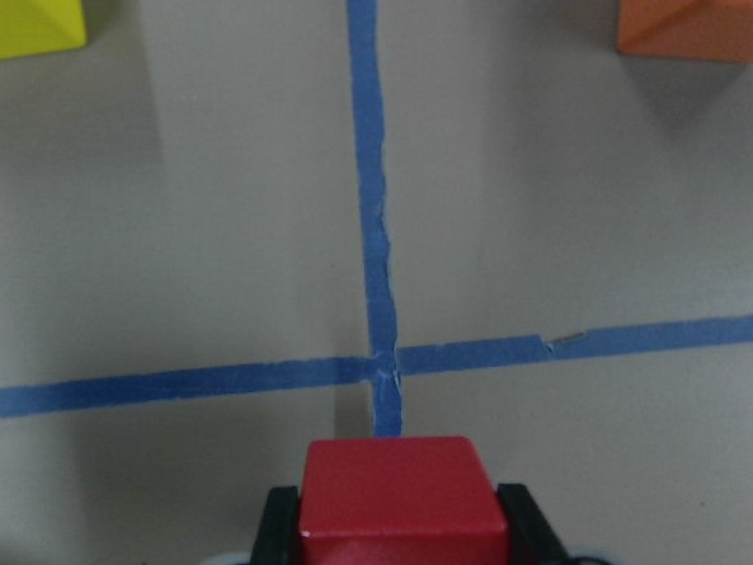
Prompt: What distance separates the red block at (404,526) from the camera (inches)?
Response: Approximately 5.3 inches

